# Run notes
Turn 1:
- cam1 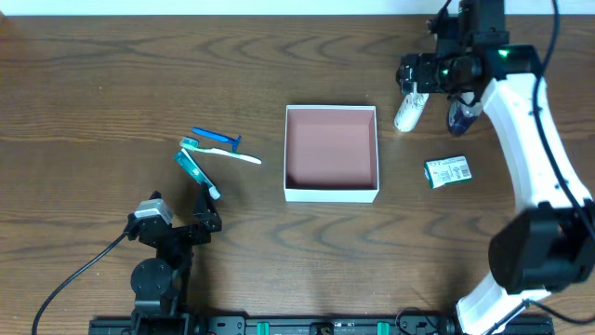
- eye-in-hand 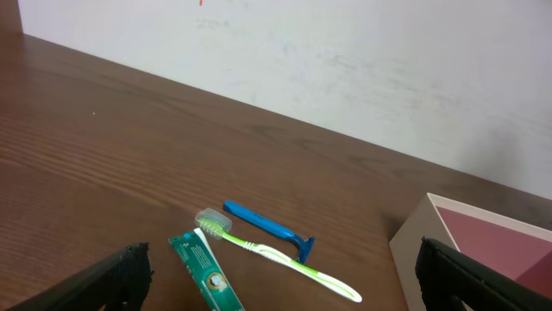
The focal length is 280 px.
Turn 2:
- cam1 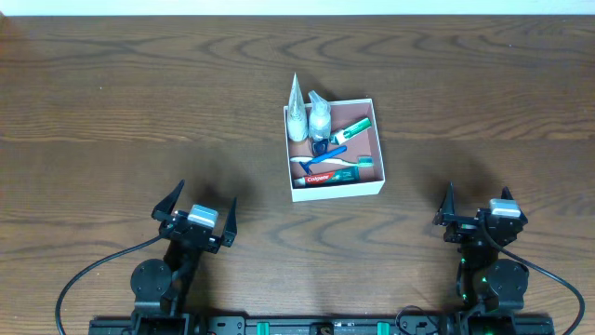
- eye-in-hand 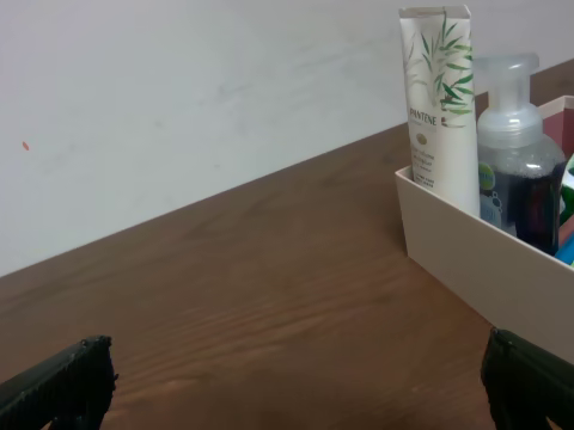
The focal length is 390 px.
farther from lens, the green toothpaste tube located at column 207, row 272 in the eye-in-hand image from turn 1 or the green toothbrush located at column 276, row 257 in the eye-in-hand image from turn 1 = the green toothbrush
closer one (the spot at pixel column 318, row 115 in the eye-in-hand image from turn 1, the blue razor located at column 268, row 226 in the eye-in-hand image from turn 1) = the blue razor located at column 268, row 226 in the eye-in-hand image from turn 1
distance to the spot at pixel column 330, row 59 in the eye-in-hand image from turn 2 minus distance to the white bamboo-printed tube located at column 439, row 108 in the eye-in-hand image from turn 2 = 324 mm
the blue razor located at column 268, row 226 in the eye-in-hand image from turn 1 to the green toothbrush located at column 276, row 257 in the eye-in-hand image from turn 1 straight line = 38 mm
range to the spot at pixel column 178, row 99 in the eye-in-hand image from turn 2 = 549 mm
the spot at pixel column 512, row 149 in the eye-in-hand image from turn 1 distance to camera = 617 mm
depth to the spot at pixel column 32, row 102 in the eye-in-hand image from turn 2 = 507 mm
